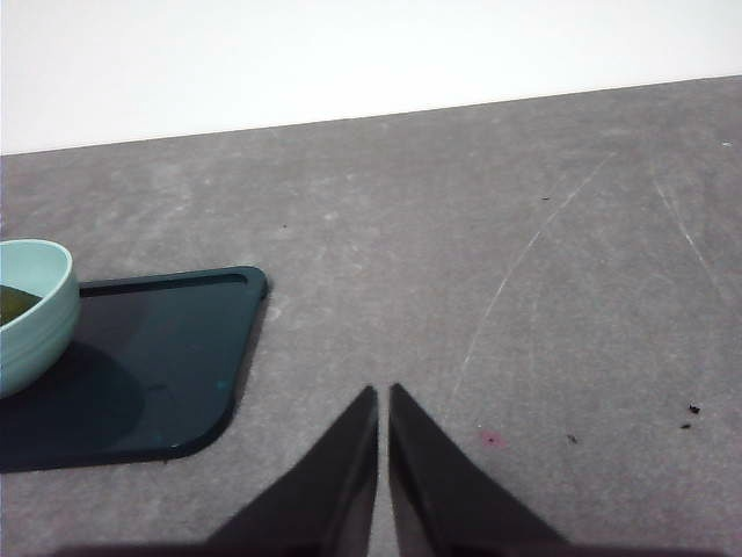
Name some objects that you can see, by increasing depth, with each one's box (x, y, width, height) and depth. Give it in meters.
- light green bowl: [0, 239, 80, 159]; 0.274 m
- dark green object: [0, 285, 42, 41]; 0.299 m
- black tray: [0, 267, 267, 205]; 0.308 m

